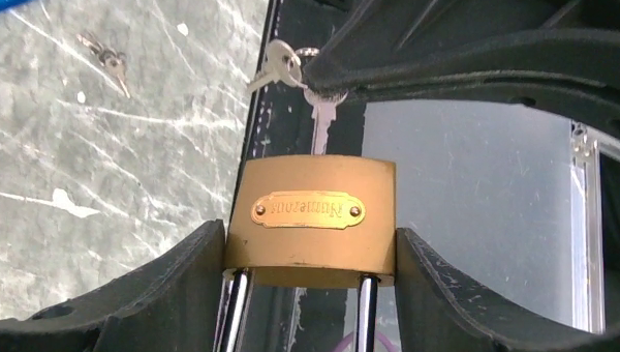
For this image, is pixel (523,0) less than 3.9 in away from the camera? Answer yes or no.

no

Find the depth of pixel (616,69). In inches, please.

It's 4.9 in away.

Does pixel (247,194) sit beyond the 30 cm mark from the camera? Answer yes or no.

no

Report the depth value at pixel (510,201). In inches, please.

It's about 22.7 in away.

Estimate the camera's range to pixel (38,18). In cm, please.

Maybe 34.9 cm.

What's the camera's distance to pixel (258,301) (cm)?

Looks like 39.2 cm.

